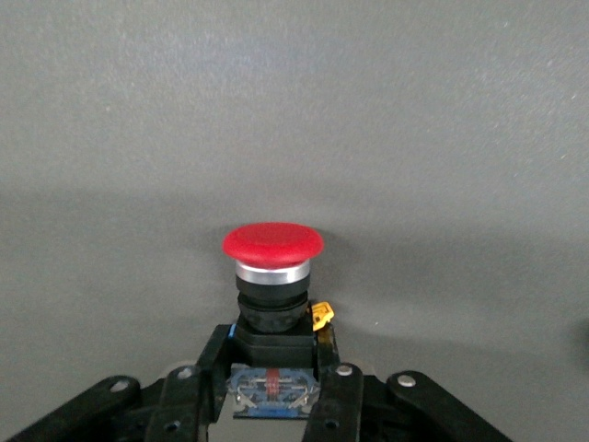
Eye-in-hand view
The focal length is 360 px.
How far back is point (409, 334) relative to point (302, 51), as seen by the camera?
Answer: 2 cm
Along the viewing direction, how far away is point (71, 278)?
a. 37 cm b. 54 cm c. 17 cm d. 25 cm
Answer: c
In the actual world, point (213, 21) is how far from point (387, 179)?
a. 55 cm b. 17 cm c. 31 cm d. 10 cm
Answer: d
